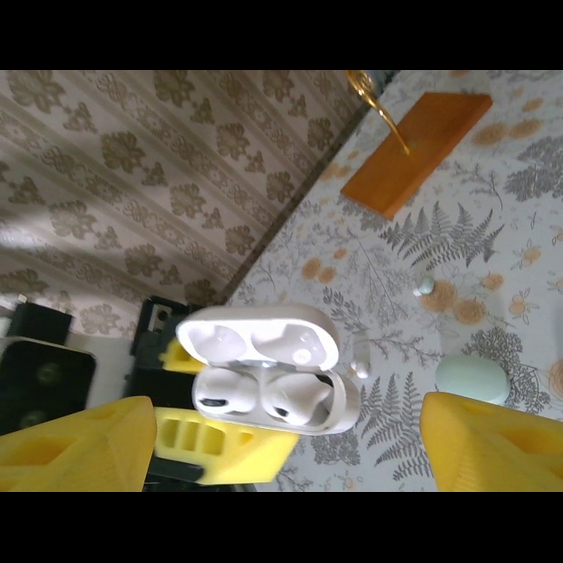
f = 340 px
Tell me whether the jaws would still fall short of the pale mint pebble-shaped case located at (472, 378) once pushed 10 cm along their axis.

yes

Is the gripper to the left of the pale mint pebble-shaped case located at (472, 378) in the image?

yes

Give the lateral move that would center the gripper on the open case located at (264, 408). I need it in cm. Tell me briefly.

Just about 0.8 cm to the left.

